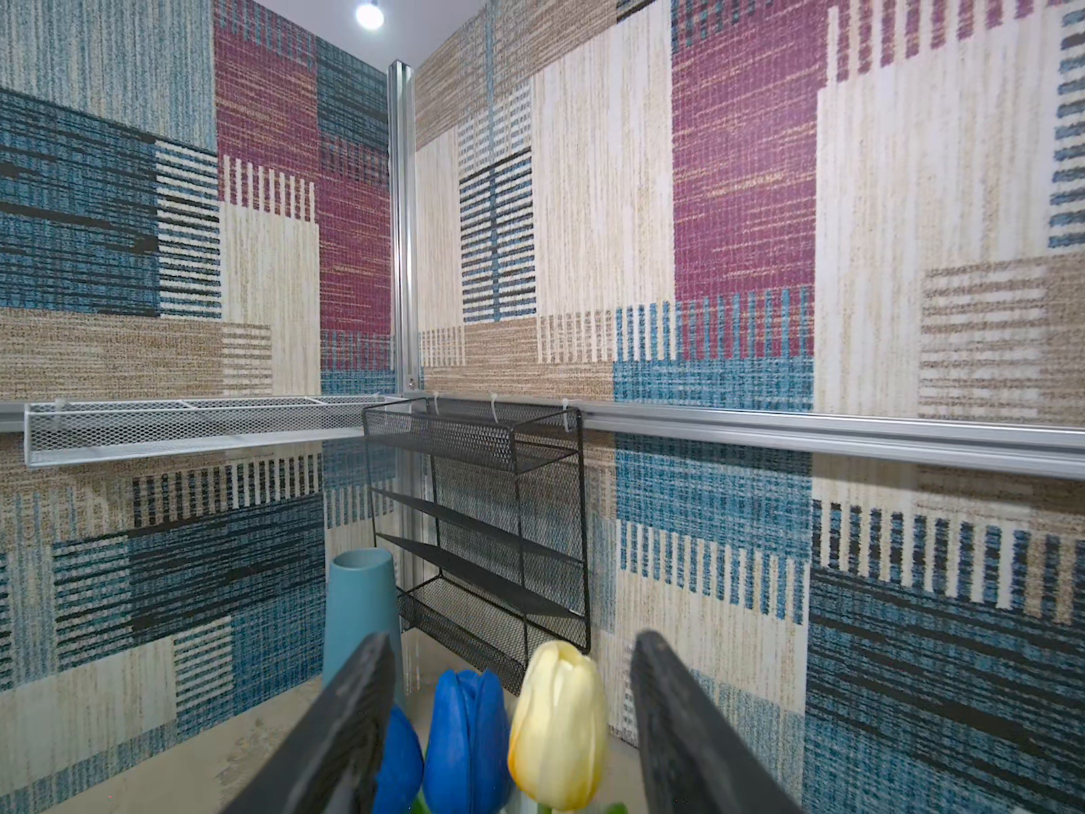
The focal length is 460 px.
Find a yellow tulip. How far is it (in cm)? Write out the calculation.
Pixel: (558, 724)
Opposite edges: (513, 717), (606, 734)
Apparent size = √((606 - 513)² + (734 - 717)²) = 95 px
True size ≈ 3.1 cm
Depth = focal length × true size / apparent size = 460 × 3.1 / 95 = 15.0 cm
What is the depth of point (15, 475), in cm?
50.8
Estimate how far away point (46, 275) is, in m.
0.518
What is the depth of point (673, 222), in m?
0.506
